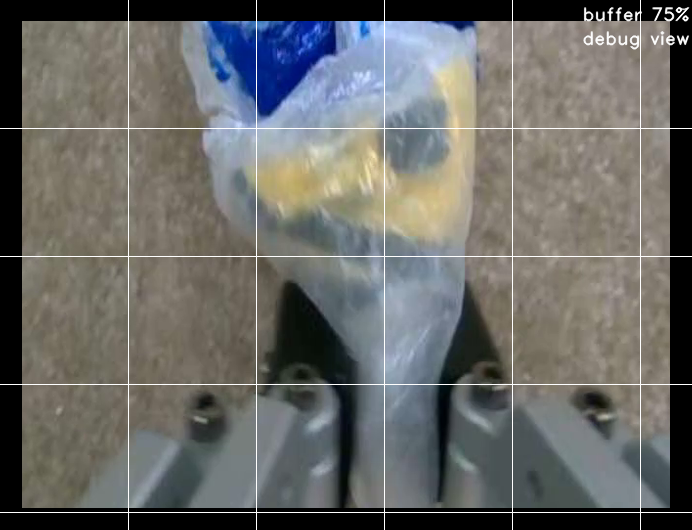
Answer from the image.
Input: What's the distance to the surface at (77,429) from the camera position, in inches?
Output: around 5.2 inches
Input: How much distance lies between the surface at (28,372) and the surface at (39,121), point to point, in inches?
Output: around 2.5 inches
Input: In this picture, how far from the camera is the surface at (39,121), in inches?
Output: around 6.0 inches
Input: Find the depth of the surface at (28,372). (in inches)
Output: around 5.2 inches
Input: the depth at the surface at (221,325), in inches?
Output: around 5.8 inches
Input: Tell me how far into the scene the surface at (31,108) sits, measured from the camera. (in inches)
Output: around 6.1 inches
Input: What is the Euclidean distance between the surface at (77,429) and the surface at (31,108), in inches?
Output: around 3.3 inches
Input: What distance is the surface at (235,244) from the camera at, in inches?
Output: around 6.0 inches
